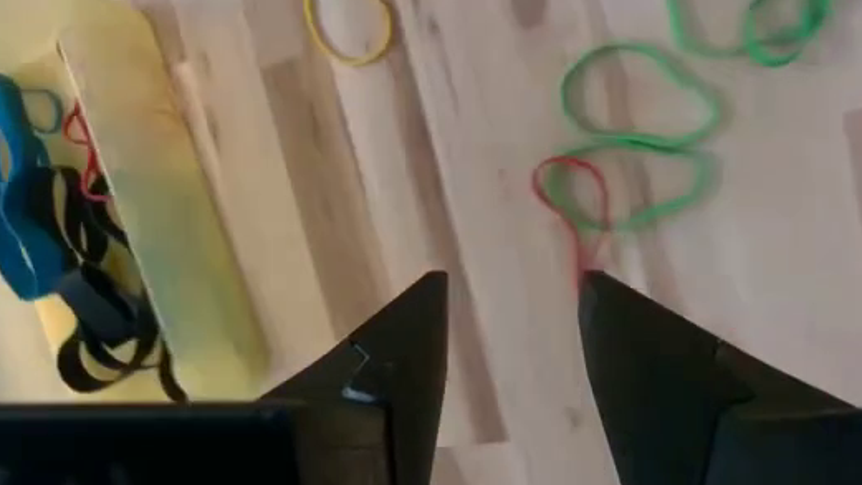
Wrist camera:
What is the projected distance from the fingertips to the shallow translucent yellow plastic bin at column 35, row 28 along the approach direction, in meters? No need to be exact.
0.23 m.
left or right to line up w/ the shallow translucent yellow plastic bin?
Left.
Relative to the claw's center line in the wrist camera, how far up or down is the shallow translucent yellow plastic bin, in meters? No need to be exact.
0.05 m up.
